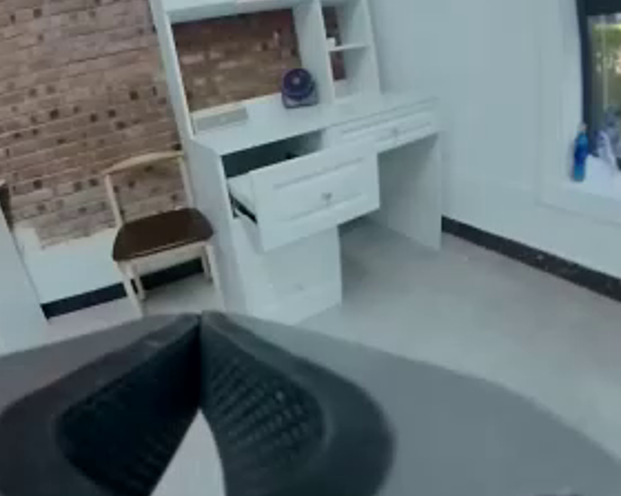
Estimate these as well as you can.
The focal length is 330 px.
how far away is the surface at (120, 260) from the camera in this shot
[m] Digits only. -> 1.061
The surface at (182, 249) vs the surface at (362, 156): is the first one nearer the camera? Return a boolean. -> False
Give the depth of the surface at (129, 136) relative to the camera. [m] Digits only. -> 1.265
Let me know the depth of the surface at (89, 218). [m] Digits only. -> 1.313
From the camera, how far is the surface at (391, 38), in m? Digits only. -> 1.406
The surface at (5, 32) — depth, in m? Digits only. -> 0.774
how far is it the surface at (89, 218) to the surface at (362, 156)
[m] Digits only. -> 1.214
